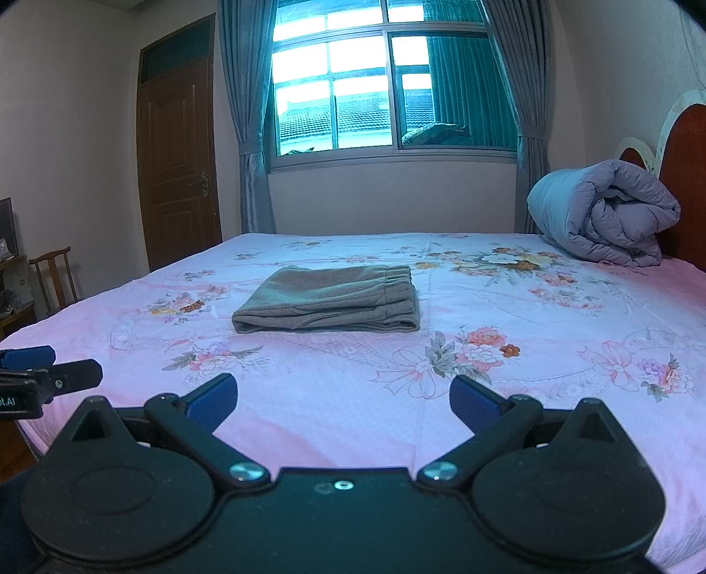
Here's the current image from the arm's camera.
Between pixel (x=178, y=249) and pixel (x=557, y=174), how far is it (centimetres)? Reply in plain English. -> As the crow flies, pixel (x=557, y=174) to pixel (x=178, y=249) is 253.5 cm.
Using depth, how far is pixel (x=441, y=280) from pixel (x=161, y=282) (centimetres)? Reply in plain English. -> A straight line from pixel (x=441, y=280) to pixel (x=161, y=282) would be 83.3 cm long.
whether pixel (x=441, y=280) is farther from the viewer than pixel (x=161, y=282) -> Nope.
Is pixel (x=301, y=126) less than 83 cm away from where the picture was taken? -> Nope.
